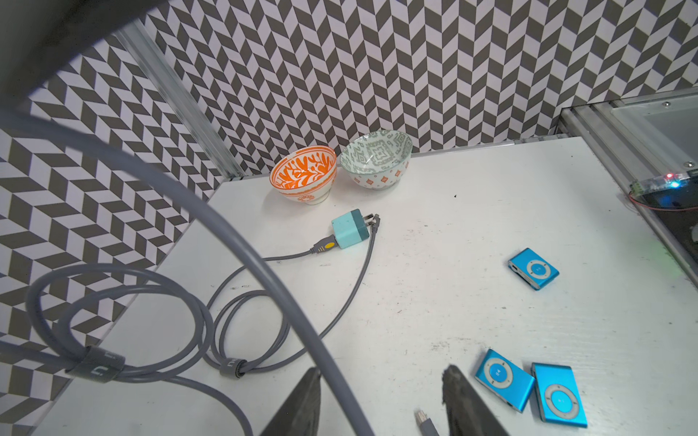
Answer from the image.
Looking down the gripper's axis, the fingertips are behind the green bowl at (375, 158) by three hundred seventy-nine millimetres.
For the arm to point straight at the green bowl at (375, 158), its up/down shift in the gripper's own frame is five millimetres up.
